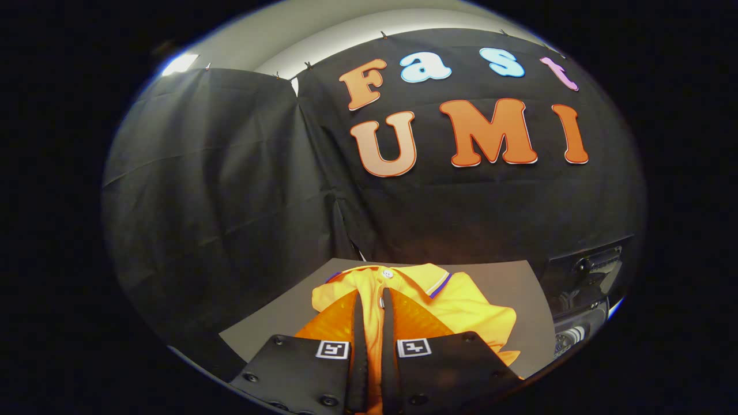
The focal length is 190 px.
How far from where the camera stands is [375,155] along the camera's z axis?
2.721ft

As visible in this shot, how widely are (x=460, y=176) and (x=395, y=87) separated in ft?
1.808

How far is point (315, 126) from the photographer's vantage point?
864 millimetres

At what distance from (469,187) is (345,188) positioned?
608 mm

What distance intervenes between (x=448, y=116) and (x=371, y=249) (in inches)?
34.30

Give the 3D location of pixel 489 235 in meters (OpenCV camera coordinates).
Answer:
(0.519, 0.128, 0.717)

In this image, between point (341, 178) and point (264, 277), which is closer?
point (264, 277)

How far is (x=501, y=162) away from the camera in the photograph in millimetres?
598

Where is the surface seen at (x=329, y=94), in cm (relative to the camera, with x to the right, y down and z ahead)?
(-24.5, -72.8, 80.3)

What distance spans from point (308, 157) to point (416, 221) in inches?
25.20

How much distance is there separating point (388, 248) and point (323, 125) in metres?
0.851

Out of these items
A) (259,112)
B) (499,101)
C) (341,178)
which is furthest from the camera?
(341,178)

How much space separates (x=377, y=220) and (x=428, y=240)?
0.284 metres

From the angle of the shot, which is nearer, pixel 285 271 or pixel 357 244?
pixel 285 271

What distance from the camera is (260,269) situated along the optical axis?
2.041 feet

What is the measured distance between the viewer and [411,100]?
66.3 cm

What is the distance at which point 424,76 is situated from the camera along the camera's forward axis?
590 millimetres

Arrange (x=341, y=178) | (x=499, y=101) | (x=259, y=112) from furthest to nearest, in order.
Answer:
(x=341, y=178), (x=259, y=112), (x=499, y=101)

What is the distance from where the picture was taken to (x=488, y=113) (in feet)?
1.790

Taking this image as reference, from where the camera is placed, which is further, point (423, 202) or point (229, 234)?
point (423, 202)

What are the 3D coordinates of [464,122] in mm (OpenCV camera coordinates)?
(369, -411, 606)

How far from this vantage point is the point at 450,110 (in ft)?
2.009

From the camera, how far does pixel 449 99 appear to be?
1.944ft
